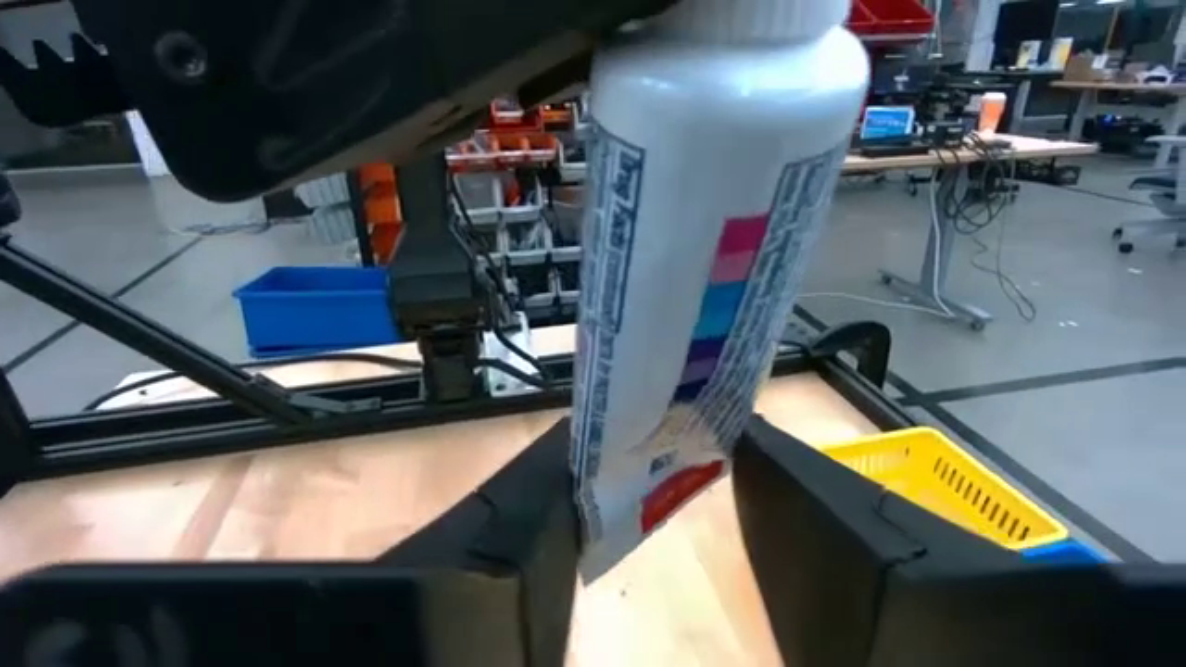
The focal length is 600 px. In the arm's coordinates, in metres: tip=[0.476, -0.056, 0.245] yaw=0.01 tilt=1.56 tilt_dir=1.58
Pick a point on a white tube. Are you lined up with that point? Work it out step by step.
White tube: pixel (693, 241)
Spot straight below the gripper: below the picture
Error right in the picture ≈ 0.001 m
Error up in the picture ≈ -0.039 m, ignoring height (the point only appears above the landing spot because of the viewpoint)
Picture right, in the arm's axes = (cos(yaw), sin(yaw)) = (cos(0.01), sin(0.01)) = (1.000, 0.010)
Picture up, in the arm's axes = (-sin(yaw), cos(yaw)) = (-0.010, 1.000)
Move = error right * picture right + error up * picture up = 0.001 * (1.000, 0.010) + (-0.039) * (-0.010, 1.000) = (0.001, -0.039) m
Target = tip + move = (0.476, -0.056) + (0.001, -0.039) = (0.477, -0.095) m
Length of the move = sqrt(0.001^2 + (-0.039)^2) = 0.039 m
Lined up (within 0.02 m)? 0.039 >= 0.02, so no
